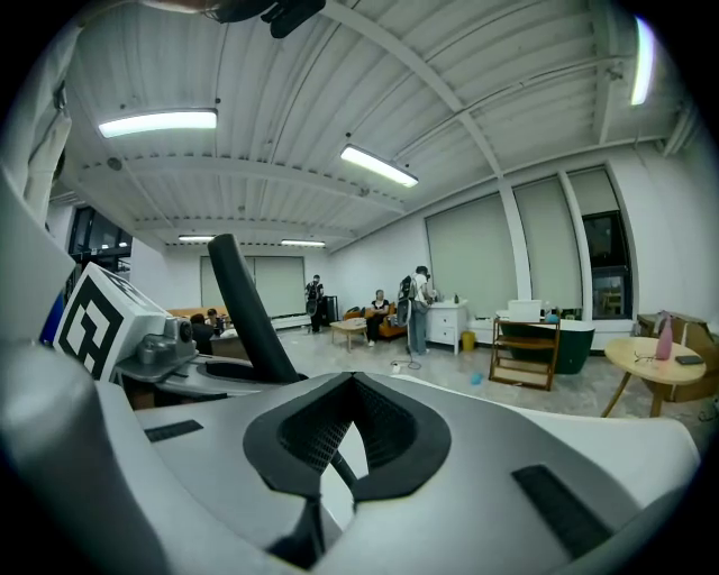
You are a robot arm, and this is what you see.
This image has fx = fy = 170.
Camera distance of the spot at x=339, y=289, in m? 5.607 m from the camera.
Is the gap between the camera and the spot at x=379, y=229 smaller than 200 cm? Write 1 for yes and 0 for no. 0
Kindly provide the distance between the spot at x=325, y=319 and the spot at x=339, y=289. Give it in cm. 114.4 cm or so.
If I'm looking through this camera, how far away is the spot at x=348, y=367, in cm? I'd say 228.3 cm.
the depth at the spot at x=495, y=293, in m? Roughly 2.283 m.
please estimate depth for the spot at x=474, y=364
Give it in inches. It's 73.2 in away.
